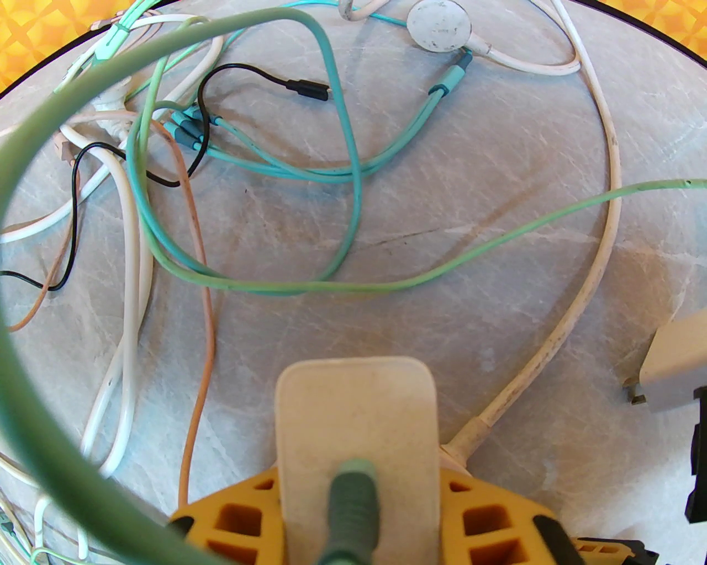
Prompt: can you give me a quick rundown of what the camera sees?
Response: A round grey marbled tabletop is covered with loose cables in green, teal, white, black and orange-brown. A yellow-orange gripper at the bottom has a pale block with a green cable attached between its jaws. There's a patterned yellow surface beyond the table edge.

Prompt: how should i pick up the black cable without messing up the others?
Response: Grip near its free connector, lift slowly

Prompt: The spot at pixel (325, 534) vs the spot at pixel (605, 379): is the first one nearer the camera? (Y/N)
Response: Y.

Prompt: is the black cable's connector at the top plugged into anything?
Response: No, it's loose

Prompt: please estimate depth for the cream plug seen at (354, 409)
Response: 6.7 centimetres.

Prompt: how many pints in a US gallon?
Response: 8 pints

